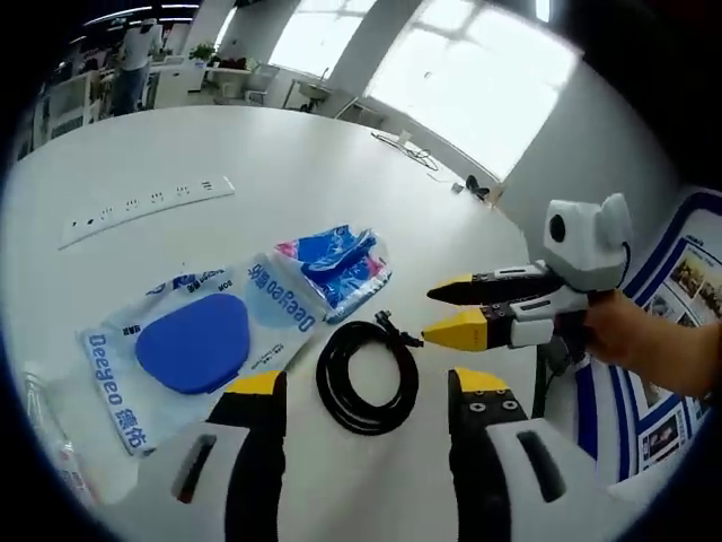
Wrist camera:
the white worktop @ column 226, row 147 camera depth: 38.5 cm.
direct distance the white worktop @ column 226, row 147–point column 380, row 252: 39.4 cm.
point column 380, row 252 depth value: 32.9 cm.
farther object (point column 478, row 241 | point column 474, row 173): Point column 474, row 173.
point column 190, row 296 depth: 17.0 cm.
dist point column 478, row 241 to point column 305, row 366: 64.2 cm.
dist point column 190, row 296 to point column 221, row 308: 3.6 cm.
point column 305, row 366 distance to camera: 19.2 cm.
